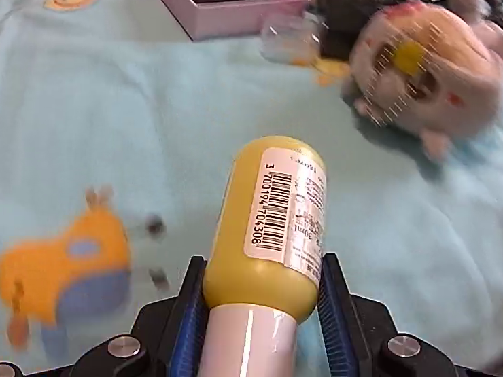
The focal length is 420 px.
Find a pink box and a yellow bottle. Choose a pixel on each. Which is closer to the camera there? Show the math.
Pink box: at (213, 12), depth ≈ 22.6 cm
Yellow bottle: at (262, 272), depth ≈ 9.7 cm
Comparison: 9.7 < 22.6
Closer to the camera: yellow bottle
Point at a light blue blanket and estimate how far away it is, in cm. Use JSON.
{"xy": [17, 73], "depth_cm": 19.2}
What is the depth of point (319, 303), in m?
0.108
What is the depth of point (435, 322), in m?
0.135
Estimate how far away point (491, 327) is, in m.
0.142
